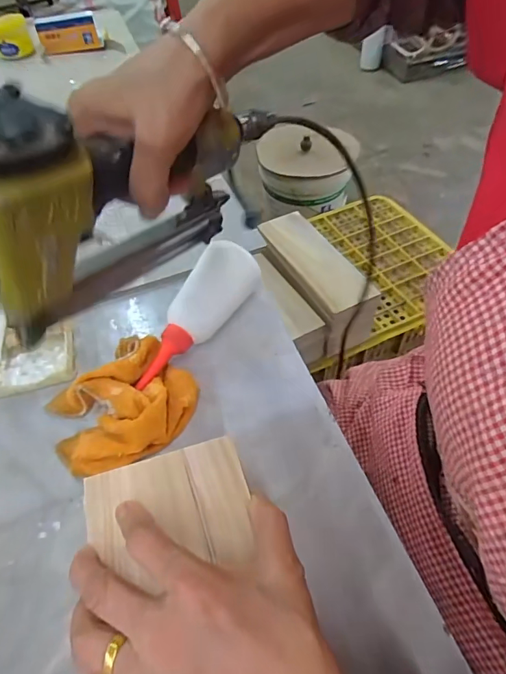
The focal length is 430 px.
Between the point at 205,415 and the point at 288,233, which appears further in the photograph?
the point at 288,233

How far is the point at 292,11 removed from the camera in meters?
0.25

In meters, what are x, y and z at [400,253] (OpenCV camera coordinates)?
(0.348, -0.204, 1.054)

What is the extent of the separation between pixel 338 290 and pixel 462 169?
1308mm

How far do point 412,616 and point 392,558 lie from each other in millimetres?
34

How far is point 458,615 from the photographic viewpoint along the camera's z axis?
0.30 m

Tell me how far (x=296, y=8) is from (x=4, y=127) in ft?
0.60

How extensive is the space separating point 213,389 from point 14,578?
0.666 ft

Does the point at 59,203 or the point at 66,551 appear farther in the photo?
the point at 66,551

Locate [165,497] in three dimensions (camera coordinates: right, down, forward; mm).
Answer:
(-56, 100, 274)

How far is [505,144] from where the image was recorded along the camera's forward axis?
0.24 metres

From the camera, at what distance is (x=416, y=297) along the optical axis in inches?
38.30

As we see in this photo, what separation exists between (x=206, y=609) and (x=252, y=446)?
6.65 inches

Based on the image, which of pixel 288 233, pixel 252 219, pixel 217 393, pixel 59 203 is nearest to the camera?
pixel 59 203

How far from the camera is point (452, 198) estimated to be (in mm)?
1625

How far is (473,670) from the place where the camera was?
0.29m

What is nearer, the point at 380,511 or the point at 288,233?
the point at 380,511

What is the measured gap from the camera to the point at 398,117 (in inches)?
73.72

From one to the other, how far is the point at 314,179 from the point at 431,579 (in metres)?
1.15

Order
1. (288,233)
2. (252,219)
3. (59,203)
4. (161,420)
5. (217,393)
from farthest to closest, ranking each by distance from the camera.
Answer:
(252,219)
(288,233)
(217,393)
(161,420)
(59,203)

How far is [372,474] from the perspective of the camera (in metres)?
0.37

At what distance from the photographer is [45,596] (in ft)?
0.97

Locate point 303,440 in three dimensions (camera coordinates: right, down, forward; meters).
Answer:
(0.040, 0.083, 0.364)
